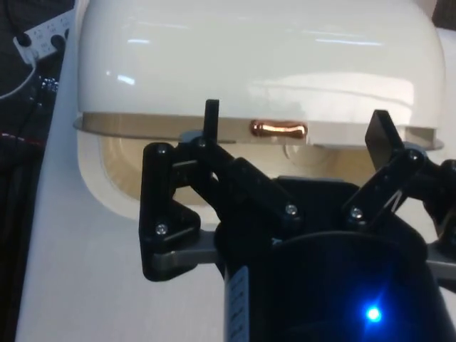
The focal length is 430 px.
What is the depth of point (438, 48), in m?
0.356
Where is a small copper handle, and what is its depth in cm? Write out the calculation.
Location: (295, 130)
Opposite edges: (249, 128), (306, 130)
Apparent span = √((306 − 249)² + (130 − 128)²) = 57 px
Physical span ≈ 4.4 cm
Depth = focal length × physical span / apparent span = 430 × 4.4 / 57 = 33.2 cm
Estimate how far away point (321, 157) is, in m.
0.608
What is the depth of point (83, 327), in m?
0.637
